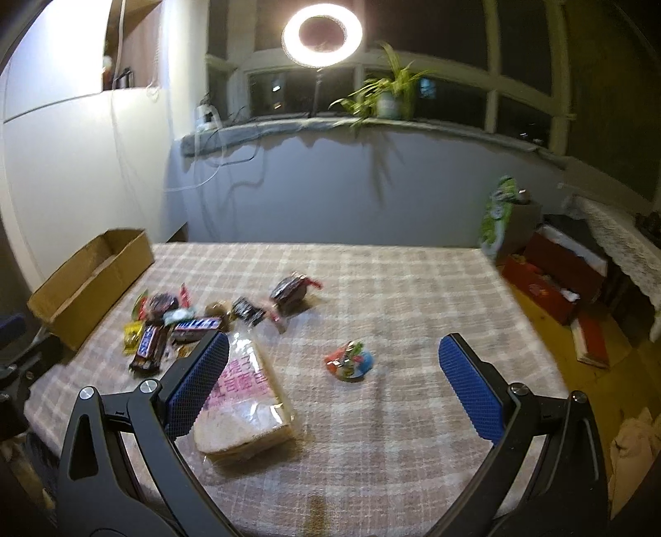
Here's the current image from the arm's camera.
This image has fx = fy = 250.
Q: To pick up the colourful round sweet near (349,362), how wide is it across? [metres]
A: Around 0.043 metres across.
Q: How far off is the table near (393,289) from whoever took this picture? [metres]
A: Roughly 0.340 metres from the viewpoint.
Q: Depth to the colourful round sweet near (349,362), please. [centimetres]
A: Its depth is about 22.9 centimetres.
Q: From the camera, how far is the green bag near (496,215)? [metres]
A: Approximately 0.752 metres.
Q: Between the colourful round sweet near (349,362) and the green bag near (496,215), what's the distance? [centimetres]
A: My estimate is 81.1 centimetres.
